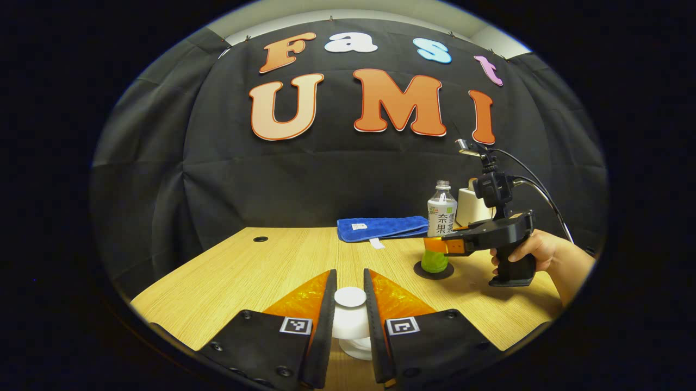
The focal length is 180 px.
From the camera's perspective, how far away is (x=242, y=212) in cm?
63.8

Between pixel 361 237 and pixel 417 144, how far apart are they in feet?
1.394

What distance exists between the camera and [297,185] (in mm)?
628

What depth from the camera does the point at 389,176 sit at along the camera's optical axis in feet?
2.011

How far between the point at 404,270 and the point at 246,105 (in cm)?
84.6

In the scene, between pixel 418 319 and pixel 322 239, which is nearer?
pixel 418 319

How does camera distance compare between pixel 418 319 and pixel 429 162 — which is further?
pixel 429 162

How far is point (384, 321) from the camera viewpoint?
7.1 cm

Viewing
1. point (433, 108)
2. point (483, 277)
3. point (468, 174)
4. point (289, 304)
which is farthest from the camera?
point (468, 174)

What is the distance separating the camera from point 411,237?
528mm

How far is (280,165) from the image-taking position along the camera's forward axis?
1.985 feet

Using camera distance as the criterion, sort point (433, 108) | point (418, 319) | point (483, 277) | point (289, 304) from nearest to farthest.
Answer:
point (418, 319) < point (289, 304) < point (483, 277) < point (433, 108)

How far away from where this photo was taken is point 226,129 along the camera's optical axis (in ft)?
1.770

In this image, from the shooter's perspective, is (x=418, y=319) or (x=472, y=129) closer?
(x=418, y=319)

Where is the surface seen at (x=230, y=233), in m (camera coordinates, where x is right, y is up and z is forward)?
(-0.526, -0.177, 0.637)

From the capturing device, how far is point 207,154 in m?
0.528

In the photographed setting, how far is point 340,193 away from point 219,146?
558 millimetres

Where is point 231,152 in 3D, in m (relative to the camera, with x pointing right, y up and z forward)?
(-0.470, 0.215, 0.570)

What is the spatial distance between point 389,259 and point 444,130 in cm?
55.7

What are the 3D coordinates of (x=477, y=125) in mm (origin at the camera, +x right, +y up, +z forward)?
(536, 346, 506)

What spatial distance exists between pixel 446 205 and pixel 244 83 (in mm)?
891

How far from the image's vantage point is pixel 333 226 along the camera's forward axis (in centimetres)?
67.4

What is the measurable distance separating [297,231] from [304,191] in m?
0.176
